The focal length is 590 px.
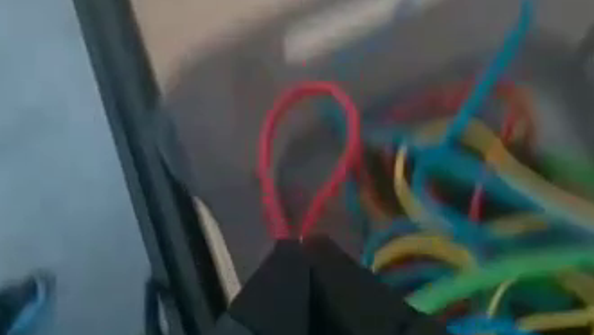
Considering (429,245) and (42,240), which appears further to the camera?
(42,240)

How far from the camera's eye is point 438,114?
0.216 metres

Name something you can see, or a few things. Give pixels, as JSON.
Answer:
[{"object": "red rubber band", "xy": [306, 159]}]

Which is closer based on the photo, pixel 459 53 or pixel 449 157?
pixel 449 157

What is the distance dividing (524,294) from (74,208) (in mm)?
183

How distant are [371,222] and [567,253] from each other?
0.067 meters

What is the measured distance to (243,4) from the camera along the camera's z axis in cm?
24.6

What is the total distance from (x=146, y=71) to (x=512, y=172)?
0.158 metres

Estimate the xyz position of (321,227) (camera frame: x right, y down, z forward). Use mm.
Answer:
(9, 23, 222)

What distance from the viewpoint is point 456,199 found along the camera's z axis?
18.0 centimetres

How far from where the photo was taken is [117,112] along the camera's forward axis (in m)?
0.253

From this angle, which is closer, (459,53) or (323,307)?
(323,307)

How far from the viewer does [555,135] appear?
209 mm

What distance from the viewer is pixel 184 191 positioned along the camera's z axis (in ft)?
0.790

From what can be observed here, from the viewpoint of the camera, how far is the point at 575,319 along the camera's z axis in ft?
0.521

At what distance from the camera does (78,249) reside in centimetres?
24.8

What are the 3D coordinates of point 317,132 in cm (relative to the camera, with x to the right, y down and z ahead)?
(0.7, -1.3, 22.8)

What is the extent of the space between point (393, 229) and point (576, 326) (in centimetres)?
5.6
